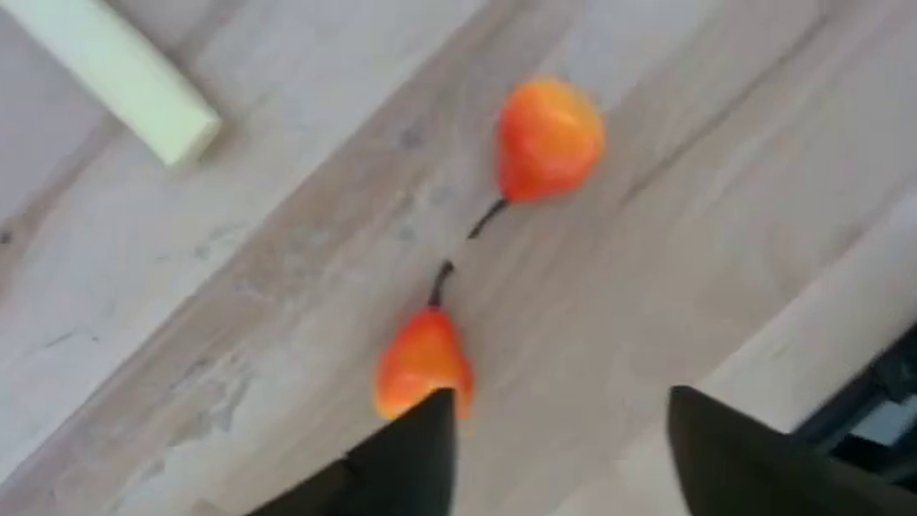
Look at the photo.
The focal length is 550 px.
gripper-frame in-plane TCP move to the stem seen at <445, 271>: Left 3.0 centimetres, up 0.8 centimetres
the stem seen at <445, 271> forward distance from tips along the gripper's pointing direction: 6.8 centimetres
